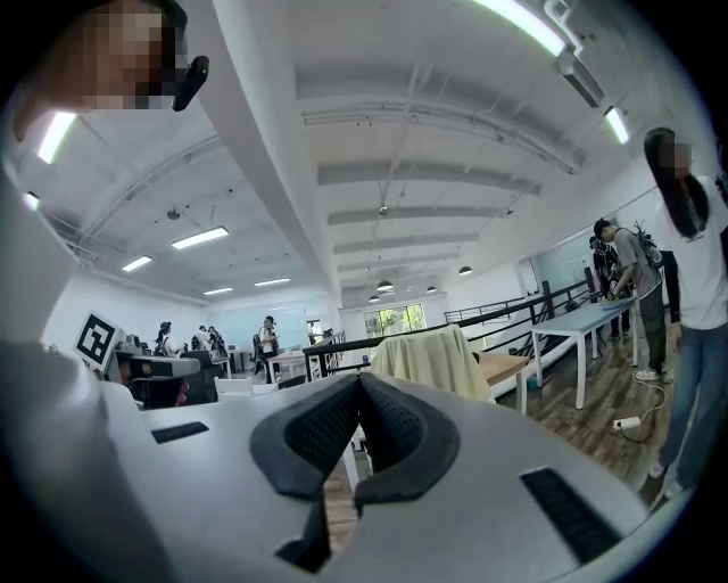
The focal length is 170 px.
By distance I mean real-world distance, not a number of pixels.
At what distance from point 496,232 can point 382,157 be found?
5098mm

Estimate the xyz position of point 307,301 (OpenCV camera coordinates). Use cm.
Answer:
(-193.2, 45.6, 596.5)

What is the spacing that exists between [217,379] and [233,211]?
11.174 feet

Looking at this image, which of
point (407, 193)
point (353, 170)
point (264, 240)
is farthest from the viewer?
point (264, 240)

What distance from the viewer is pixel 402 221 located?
15.003ft

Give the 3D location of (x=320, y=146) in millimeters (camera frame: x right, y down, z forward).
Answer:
(-614, -2101, 2078)

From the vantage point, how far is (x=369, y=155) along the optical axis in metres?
2.382

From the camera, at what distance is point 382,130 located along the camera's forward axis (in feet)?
6.360

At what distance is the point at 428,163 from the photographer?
8.669ft

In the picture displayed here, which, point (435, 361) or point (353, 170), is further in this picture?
point (353, 170)

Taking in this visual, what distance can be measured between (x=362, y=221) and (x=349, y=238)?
3.799ft

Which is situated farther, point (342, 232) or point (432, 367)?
point (342, 232)

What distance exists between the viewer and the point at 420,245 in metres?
5.656

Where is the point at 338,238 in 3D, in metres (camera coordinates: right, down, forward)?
(-0.705, -1.505, 5.040)

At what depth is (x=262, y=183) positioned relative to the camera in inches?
38.25

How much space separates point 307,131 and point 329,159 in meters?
0.618

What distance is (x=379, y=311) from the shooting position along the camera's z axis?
6706 mm

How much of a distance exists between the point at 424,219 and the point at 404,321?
12.857 feet

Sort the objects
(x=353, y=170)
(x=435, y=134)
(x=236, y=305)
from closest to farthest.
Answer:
1. (x=435, y=134)
2. (x=353, y=170)
3. (x=236, y=305)

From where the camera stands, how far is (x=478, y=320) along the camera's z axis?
70.43 inches

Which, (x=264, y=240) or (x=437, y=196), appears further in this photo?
(x=264, y=240)

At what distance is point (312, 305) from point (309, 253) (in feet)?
13.335

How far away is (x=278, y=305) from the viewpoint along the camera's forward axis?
5.757 m
